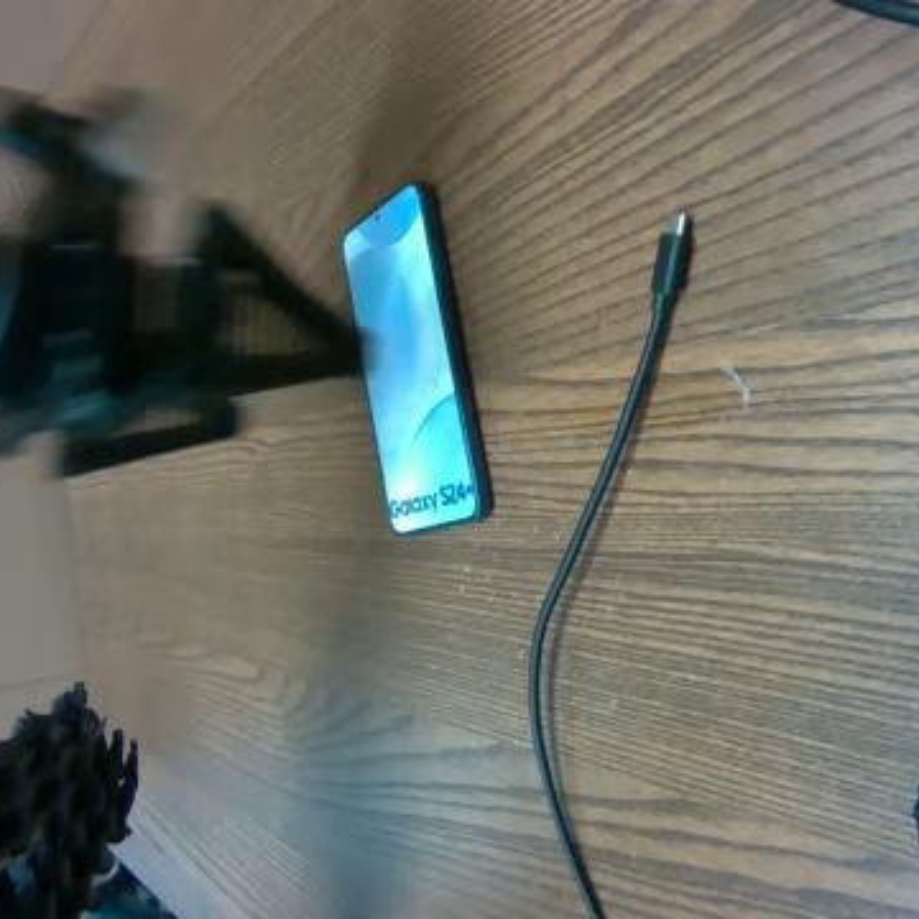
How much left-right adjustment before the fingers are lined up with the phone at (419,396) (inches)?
2.4 inches to the left
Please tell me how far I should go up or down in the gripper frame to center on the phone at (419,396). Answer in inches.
2.5 inches down
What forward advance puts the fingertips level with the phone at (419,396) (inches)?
11.2 inches
